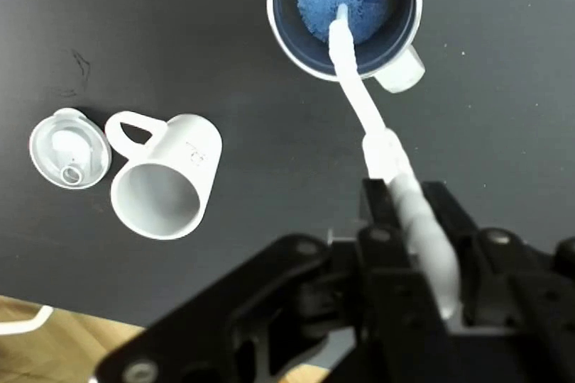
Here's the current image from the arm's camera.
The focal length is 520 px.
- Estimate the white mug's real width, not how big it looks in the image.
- about 8.8 cm
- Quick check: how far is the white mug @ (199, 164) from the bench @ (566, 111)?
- about 38.4 cm
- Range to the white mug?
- about 48.4 cm
